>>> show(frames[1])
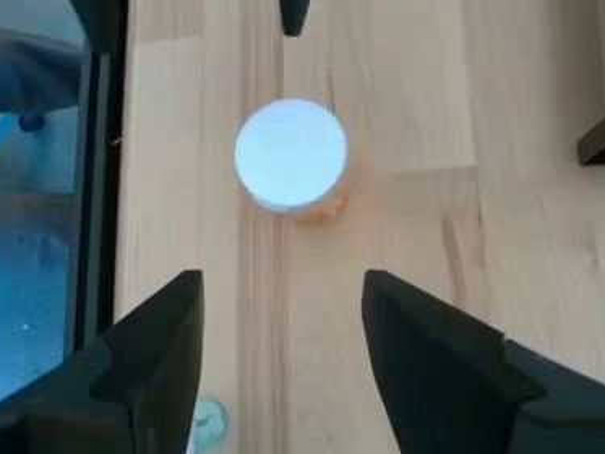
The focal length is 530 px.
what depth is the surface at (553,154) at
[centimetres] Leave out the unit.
26.1
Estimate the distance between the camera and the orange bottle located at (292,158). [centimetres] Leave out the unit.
21.2
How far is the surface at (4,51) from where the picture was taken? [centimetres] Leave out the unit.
75.2
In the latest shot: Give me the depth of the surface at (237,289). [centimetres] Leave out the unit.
27.4
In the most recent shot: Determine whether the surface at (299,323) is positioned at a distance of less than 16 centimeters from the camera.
no
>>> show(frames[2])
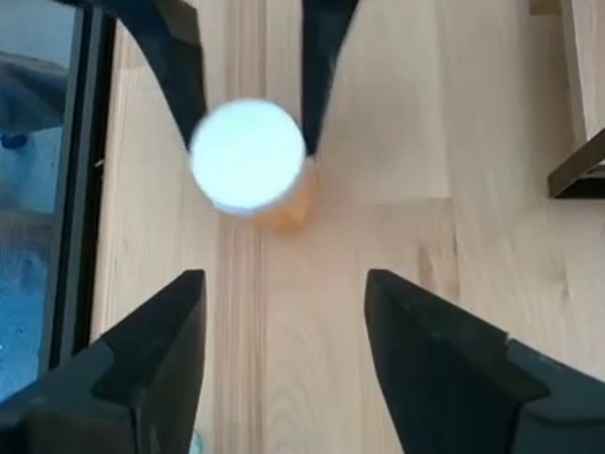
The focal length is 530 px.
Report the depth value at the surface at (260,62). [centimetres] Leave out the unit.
29.9
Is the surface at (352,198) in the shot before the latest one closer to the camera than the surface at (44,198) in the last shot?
yes
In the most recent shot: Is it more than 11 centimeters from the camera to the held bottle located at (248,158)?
yes
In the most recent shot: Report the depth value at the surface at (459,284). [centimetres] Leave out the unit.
26.5
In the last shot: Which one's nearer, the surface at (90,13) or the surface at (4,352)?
surface at (90,13)
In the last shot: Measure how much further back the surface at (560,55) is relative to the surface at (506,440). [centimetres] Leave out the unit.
21.5
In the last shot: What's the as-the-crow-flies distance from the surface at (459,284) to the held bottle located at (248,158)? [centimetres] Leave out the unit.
12.7
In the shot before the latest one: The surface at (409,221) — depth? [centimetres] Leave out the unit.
26.6
